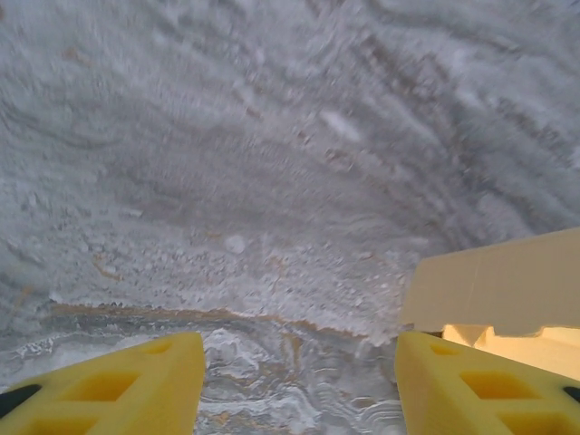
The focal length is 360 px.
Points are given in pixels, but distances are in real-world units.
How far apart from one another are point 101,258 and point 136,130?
0.225 feet

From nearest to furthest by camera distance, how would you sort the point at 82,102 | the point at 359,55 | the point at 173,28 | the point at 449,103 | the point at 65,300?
the point at 65,300 → the point at 82,102 → the point at 173,28 → the point at 359,55 → the point at 449,103

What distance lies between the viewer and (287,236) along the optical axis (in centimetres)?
20.7

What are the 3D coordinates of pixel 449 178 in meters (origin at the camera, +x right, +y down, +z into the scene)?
(0.123, -0.032, 0.282)

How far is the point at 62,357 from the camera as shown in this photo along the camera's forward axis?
5.80 inches

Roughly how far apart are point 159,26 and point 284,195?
0.123m

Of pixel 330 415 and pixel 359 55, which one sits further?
pixel 359 55

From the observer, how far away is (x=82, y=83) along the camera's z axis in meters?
0.180

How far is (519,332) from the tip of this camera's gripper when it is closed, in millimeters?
100

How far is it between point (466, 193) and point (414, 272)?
9.7cm

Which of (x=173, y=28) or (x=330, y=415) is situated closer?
(x=330, y=415)

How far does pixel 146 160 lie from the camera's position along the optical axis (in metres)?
0.184

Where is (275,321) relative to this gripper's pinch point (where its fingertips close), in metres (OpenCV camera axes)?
(-0.011, 0.020, 0.098)

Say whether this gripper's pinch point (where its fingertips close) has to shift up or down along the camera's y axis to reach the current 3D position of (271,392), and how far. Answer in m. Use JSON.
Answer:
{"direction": "down", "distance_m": 0.054}

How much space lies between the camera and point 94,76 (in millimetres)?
184

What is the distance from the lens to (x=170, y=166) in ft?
0.618

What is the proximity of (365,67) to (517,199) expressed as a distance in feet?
0.589

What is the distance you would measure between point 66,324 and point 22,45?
137mm

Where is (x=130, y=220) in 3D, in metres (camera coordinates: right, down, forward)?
(-0.080, 0.001, 0.173)

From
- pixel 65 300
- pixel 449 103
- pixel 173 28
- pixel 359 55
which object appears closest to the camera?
pixel 65 300

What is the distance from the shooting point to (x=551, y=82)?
40.2 centimetres

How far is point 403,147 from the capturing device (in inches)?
10.58

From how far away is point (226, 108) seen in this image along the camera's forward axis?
0.212 metres

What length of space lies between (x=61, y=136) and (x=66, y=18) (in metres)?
0.068

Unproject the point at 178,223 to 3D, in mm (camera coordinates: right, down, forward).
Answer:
(-60, 3, 182)

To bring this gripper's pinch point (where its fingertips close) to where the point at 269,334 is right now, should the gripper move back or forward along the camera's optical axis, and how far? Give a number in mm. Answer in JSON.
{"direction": "forward", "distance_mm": 95}

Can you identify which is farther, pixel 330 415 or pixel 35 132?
pixel 330 415
